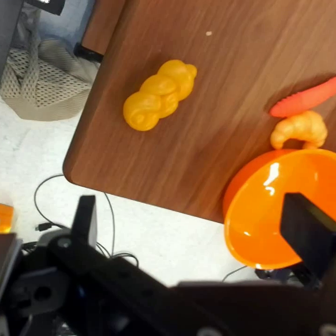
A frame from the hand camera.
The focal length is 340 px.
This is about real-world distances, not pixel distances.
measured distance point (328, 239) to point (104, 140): 9.7 inches
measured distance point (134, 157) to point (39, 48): 28.8 inches
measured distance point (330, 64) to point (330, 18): 1.8 inches
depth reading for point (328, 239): 5.2 inches
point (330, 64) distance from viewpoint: 14.9 inches
